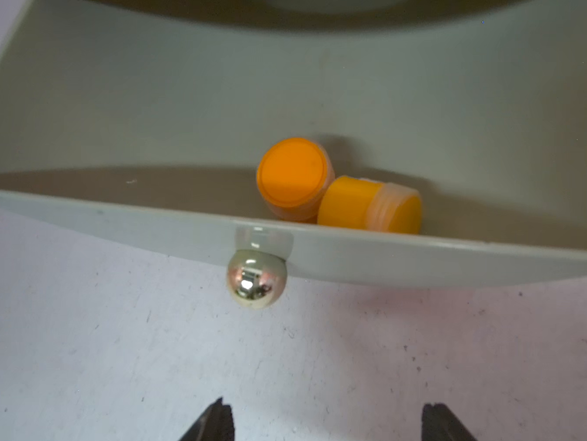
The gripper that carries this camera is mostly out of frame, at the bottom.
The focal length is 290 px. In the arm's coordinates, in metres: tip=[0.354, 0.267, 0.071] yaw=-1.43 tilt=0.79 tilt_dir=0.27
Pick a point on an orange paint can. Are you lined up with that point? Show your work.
Orange paint can: pixel (295, 176)
Spot straight below the gripper: (349, 397)
Gap right in the picture ≈ -0.017 m
Gap up in the picture ≈ 0.084 m
Picture right, in the arm's axes = (cos(yaw), sin(yaw)) = (cos(-1.43), sin(-1.43)) = (0.140, -0.990)
Picture up, in the arm's axes = (-sin(yaw), cos(yaw)) = (0.990, 0.140)
Move = gap right × picture right + gap up × picture up = -0.017 × (0.140, -0.990) + 0.084 × (0.990, 0.140) = (0.081, 0.029) m
New position = tip + move = (0.354, 0.267) + (0.081, 0.029) = (0.435, 0.296) m
Distance to move = √(0.081² + 0.029²) = 0.086 m
Lined up (within 0.02 m)? 0.086 ≥ 0.02, so no
